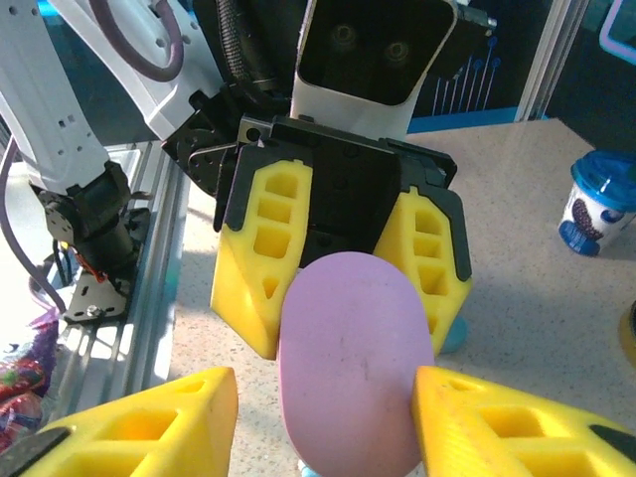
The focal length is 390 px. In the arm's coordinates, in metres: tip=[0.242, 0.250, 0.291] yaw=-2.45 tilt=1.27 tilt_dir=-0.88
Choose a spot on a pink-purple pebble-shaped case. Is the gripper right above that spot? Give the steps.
Pink-purple pebble-shaped case: pixel (354, 328)
Spot straight below the gripper: (325, 386)
Gap right in the image ~ 0.008 m
Gap up in the image ~ 0.013 m
Image right, in the arm's axes = (cos(yaw), sin(yaw)) = (cos(-2.45), sin(-2.45)) = (-0.770, -0.638)
Image up, in the arm's axes = (-sin(yaw), cos(yaw)) = (0.638, -0.770)
Move = gap right * image right + gap up * image up = 0.008 * (-0.770, -0.638) + 0.013 * (0.638, -0.770) = (0.002, -0.015) m
Target = tip + move = (0.242, 0.250) + (0.002, -0.015) = (0.244, 0.235) m
Length of the move = sqrt(0.002**2 + (-0.015)**2) = 0.015 m
Lined up (within 0.02 m)? 0.015 < 0.02, so yes
